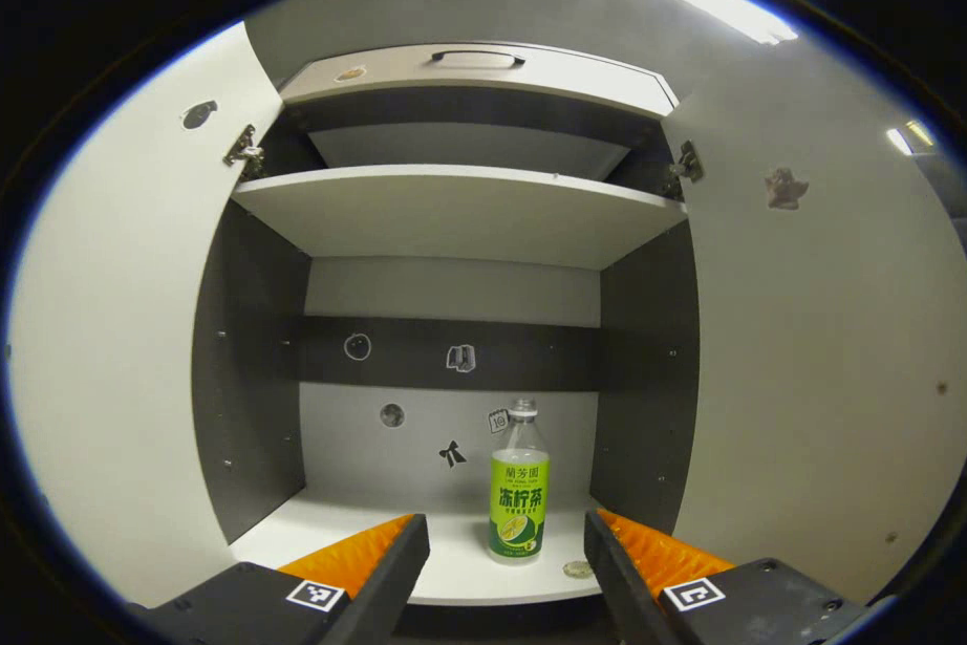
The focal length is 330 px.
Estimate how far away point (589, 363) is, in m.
0.547
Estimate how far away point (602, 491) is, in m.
0.487
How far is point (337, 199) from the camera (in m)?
0.299
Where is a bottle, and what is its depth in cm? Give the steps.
Position in the image: (518, 491)
Opposite edges: (489, 479), (548, 480)
Size in pixels = √((548 − 489)² + (480 − 479)²) = 59 px
Actual size ≈ 6.0 cm
Depth = focal length × actual size / size in pixels = 330 × 6.0 / 59 = 33.6 cm
